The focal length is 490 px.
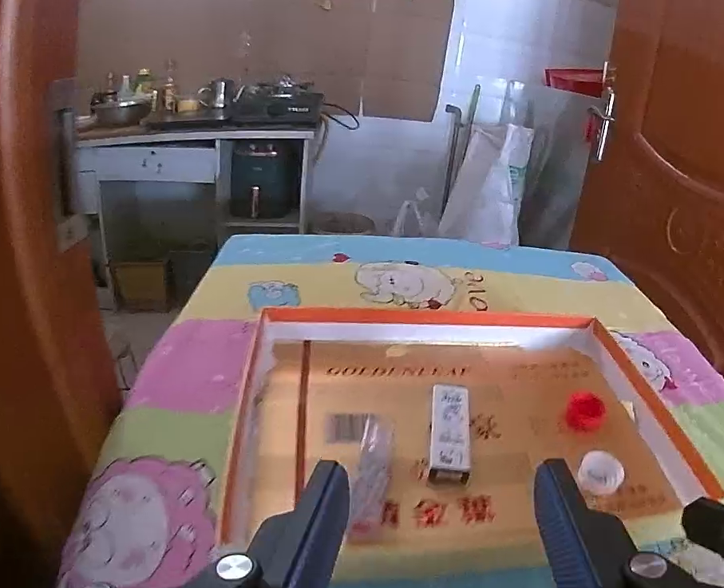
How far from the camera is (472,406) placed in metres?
0.336

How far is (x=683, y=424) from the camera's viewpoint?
329 mm

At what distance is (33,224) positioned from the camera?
0.726ft

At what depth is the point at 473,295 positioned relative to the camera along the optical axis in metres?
0.506

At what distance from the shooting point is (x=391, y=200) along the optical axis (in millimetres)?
2220

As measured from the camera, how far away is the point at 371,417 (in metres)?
0.322

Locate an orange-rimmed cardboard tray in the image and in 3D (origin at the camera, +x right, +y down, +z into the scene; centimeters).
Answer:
(259, 393), at (-7.4, 6.9, 33.7)

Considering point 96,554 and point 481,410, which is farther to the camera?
point 481,410

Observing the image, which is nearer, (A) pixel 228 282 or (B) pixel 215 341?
(B) pixel 215 341

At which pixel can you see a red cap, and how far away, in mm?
(585, 411), 322 mm

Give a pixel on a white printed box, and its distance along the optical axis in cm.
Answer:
(451,436), 29.4 cm

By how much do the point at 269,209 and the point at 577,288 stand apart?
4.789 feet

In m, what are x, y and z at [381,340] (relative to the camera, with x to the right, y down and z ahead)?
(0.016, 0.039, 0.409)

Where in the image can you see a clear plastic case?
(373, 480)

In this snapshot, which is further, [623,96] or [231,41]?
[231,41]

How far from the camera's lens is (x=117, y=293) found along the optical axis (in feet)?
6.152

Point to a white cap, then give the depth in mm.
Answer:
[600, 471], 269 mm

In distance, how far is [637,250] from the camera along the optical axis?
0.902 meters

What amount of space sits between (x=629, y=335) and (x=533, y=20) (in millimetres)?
2005

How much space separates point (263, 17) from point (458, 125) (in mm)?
1006

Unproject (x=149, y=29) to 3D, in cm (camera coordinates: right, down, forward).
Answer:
(-100.6, -120.6, 184.6)

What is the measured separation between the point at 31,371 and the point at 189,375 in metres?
0.143
